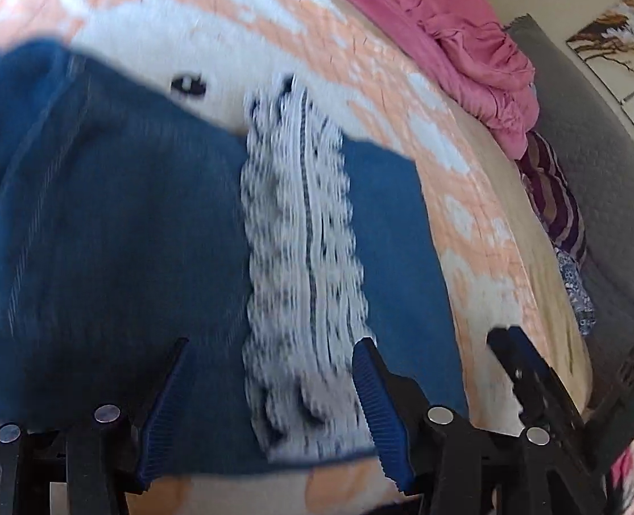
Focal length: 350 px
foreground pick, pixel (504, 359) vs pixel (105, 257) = pixel (105, 257)
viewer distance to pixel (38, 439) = 55 mm
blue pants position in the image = (91, 240)
